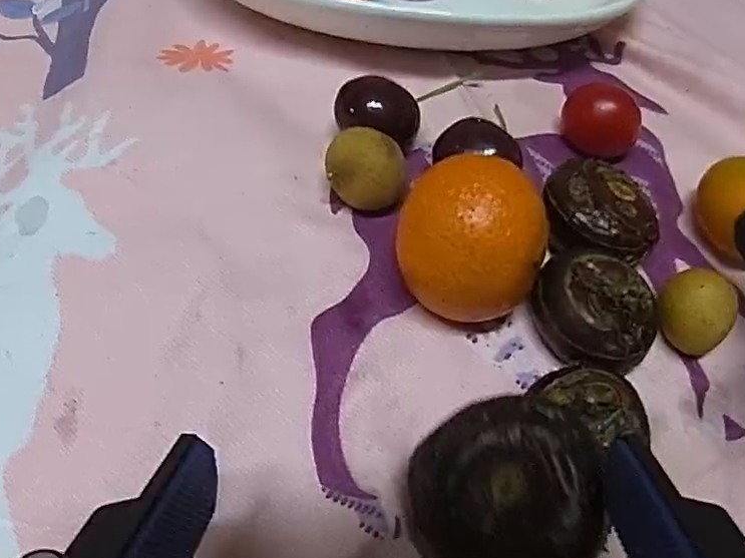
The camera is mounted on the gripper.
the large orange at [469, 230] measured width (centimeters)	3.9
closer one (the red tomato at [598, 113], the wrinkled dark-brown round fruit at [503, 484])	wrinkled dark-brown round fruit
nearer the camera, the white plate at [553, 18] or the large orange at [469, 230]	large orange
